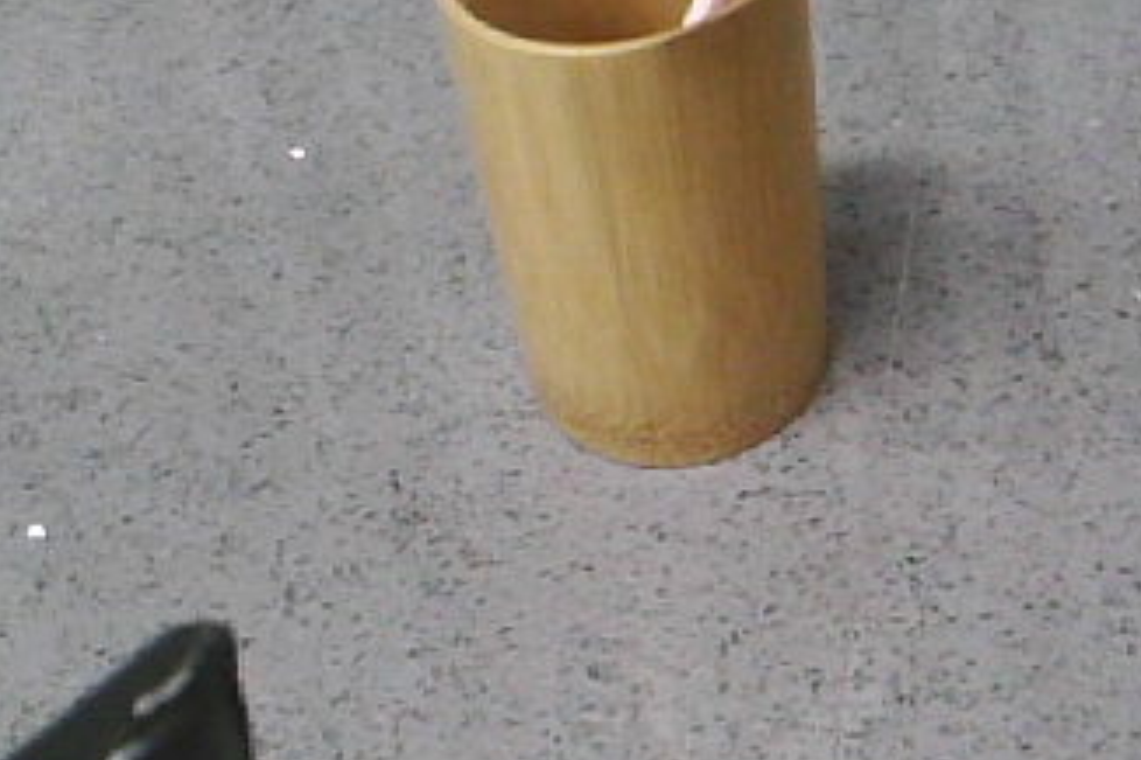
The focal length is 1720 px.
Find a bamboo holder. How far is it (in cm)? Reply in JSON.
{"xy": [642, 141], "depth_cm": 34.7}
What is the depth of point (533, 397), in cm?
44.5
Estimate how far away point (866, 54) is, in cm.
54.4
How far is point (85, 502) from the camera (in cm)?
43.0
